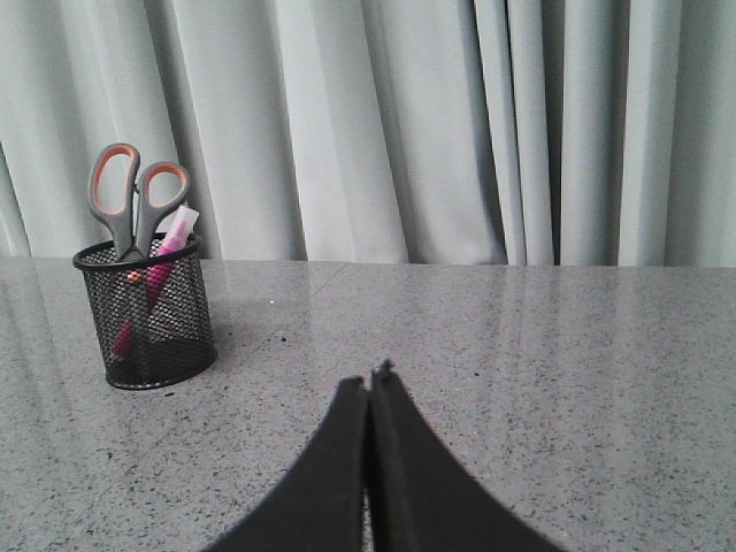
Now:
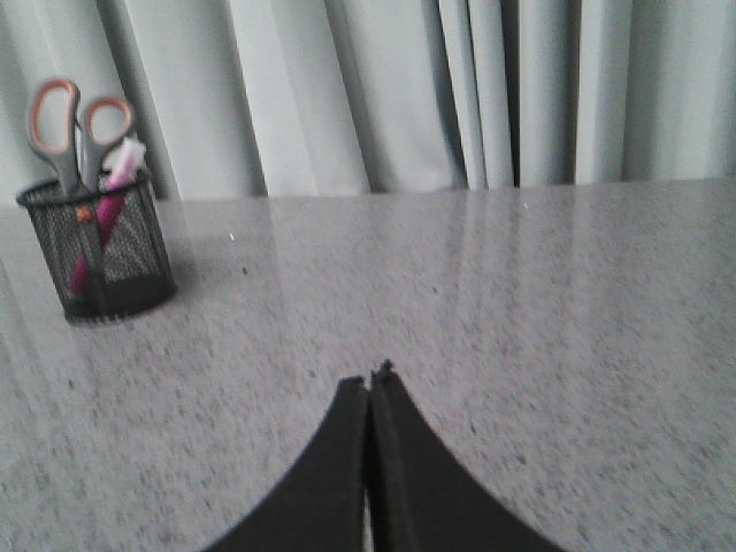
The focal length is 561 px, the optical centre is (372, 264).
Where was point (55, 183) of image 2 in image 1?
[111, 246]
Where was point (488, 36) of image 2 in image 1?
[532, 117]
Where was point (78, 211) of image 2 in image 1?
[130, 273]
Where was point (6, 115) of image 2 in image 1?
[63, 170]
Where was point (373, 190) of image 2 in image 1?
[411, 261]
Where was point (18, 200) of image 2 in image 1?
[75, 262]
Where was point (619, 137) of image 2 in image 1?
[663, 220]
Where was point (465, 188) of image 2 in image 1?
[504, 263]
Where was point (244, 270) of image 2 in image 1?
[283, 339]
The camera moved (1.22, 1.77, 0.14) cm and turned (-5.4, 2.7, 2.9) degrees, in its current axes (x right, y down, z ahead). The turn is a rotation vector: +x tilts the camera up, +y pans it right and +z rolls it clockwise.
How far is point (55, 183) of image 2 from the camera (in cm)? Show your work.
In image 1: (111, 246)
Lens distortion: small
Corrected for the turn = (111, 246) rotated by (5.4, -2.7, -2.9) degrees = (74, 206)
Disparity in y = 206 - 183 = 23 px
Pixels from centre = 206 - 264 = -58 px
Depth = (focal length × move down - pixels from centre × move ahead) / disparity = (561 × 1.77 - (-58) × 0.14) / 23 = (992.97 - (-8.12)) / 23 = 1001.09 / 23 = 43.5 cm
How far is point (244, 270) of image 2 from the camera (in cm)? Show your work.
In image 1: (283, 339)
Lens distortion: small
Corrected for the turn = (283, 339) rotated by (5.4, -2.7, -2.9) degrees = (259, 291)
Disparity in y = 291 - 270 = 21 px
Pixels from centre = 291 - 264 = 27 px
Depth = (focal length × move down - pixels from centre × move ahead) / disparity = (561 × 1.77 - 27 × 0.14) / 21 = (992.97 - 3.78) / 21 = 989.19 / 21 = 47.1 cm
